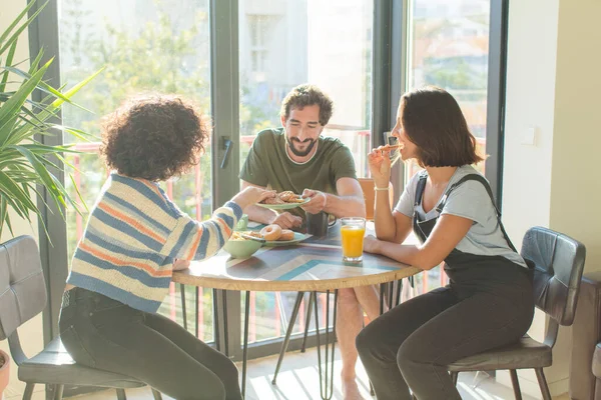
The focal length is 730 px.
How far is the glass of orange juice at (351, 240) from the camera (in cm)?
216.8
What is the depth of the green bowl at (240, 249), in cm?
221.1
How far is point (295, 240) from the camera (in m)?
2.363
